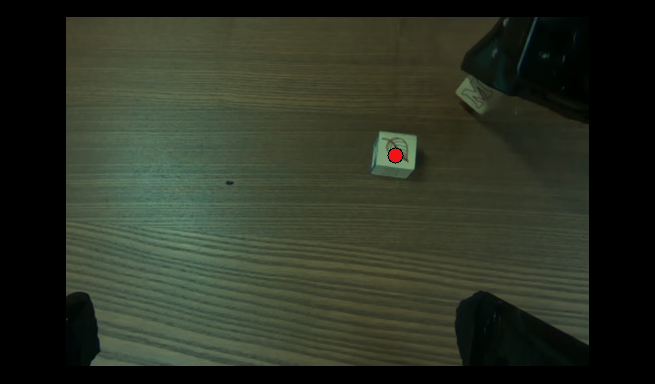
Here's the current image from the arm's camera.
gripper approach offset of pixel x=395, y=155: 21 centimeters
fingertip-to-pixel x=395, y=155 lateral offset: Right 9 centimeters
